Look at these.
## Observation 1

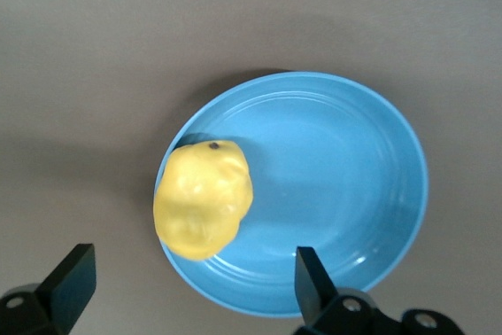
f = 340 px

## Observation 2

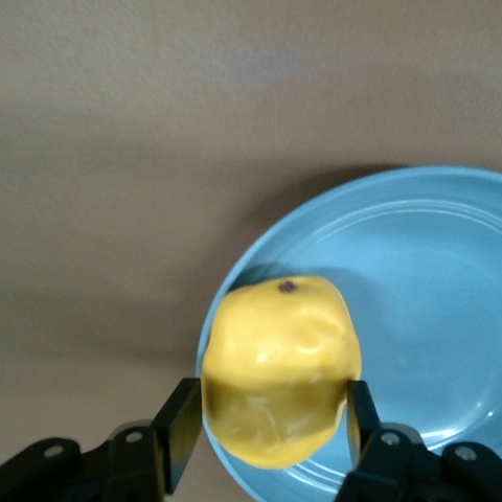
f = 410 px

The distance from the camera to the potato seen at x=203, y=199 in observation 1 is 20.0 centimeters.
